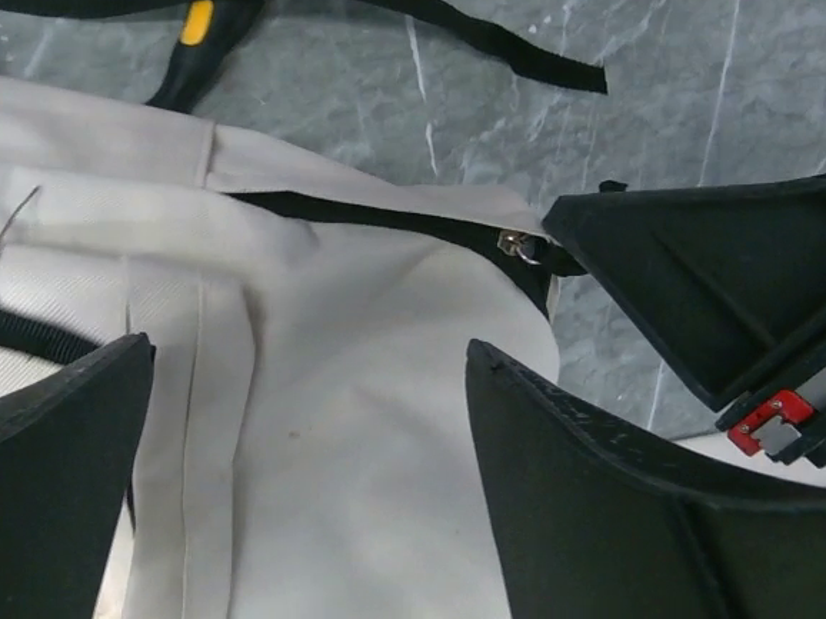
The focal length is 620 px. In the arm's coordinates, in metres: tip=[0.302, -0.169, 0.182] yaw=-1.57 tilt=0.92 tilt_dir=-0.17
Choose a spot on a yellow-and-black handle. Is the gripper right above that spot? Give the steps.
Yellow-and-black handle: pixel (219, 25)
Spot straight below the gripper: (276, 333)
Error right in the picture ≈ -0.019 m
Error up in the picture ≈ 0.138 m
Picture right, in the arm's axes = (cos(yaw), sin(yaw)) = (cos(-1.57), sin(-1.57)) = (0.001, -1.000)
Picture up, in the arm's axes = (-sin(yaw), cos(yaw)) = (1.000, 0.001)
Move = error right × picture right + error up × picture up = -0.019 × (0.001, -1.000) + 0.138 × (1.000, 0.001) = (0.138, 0.019) m
Target = tip + move = (0.302, -0.169) + (0.138, 0.019) = (0.440, -0.150) m
Length of the move = √(0.138² + 0.019²) = 0.139 m
Lined up (within 0.02 m)? 0.139 ≥ 0.02, so no
